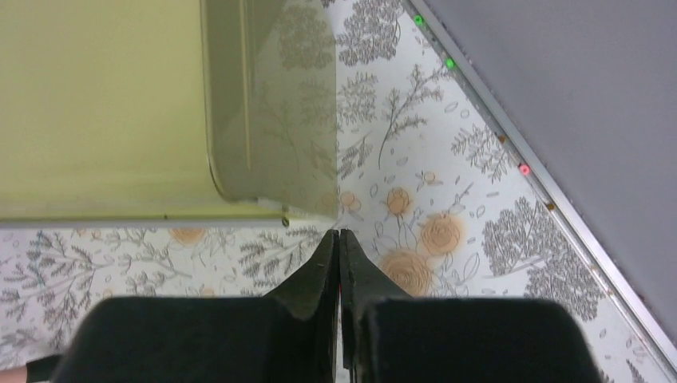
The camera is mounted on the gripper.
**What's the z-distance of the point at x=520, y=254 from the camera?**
24.2 cm

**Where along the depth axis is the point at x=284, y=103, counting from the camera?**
15.2 cm

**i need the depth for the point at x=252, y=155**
11.6 cm

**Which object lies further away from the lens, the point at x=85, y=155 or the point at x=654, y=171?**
the point at x=654, y=171

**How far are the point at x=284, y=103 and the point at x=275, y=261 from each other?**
15.4 cm

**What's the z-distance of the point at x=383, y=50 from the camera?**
27.8 cm

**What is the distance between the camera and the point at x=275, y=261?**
27.2 cm

